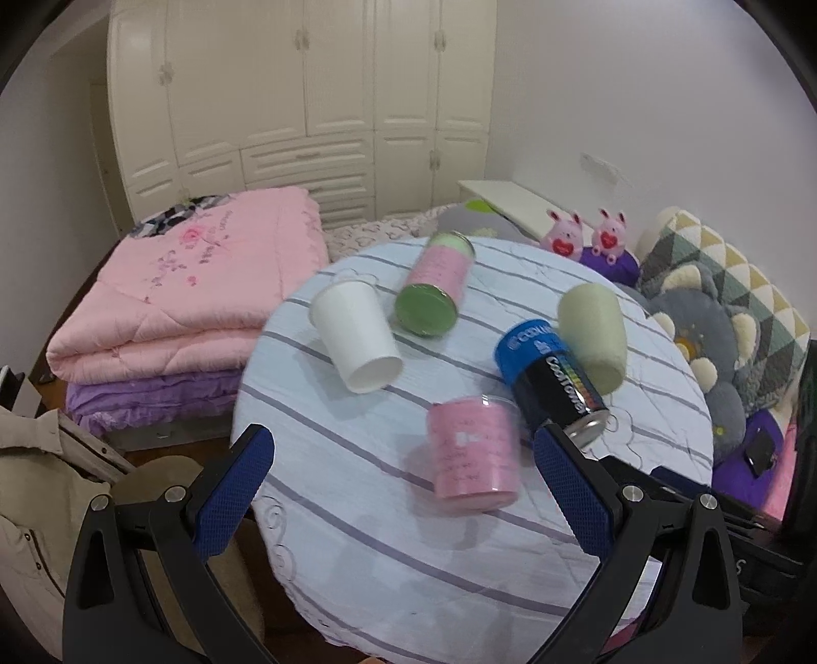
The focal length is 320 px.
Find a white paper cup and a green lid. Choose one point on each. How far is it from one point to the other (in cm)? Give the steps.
White paper cup: at (347, 316), depth ~ 26.5 cm
Green lid: at (424, 310), depth ~ 31.1 cm
Gap in the image plane ~ 6.9 cm
Depth gap = 31.1 - 26.5 = 4.6 cm
Total distance = sqrt(gap in the image plane**2 + depth gap**2) = sqrt(6.9**2 + 4.6**2) = 8.3 cm
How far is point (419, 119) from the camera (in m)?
1.587
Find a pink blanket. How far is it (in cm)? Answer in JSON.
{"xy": [188, 298], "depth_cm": 63.6}
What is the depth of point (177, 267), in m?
0.735
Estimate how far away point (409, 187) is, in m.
1.886
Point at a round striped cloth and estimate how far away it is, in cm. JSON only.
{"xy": [395, 579], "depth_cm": 16.0}
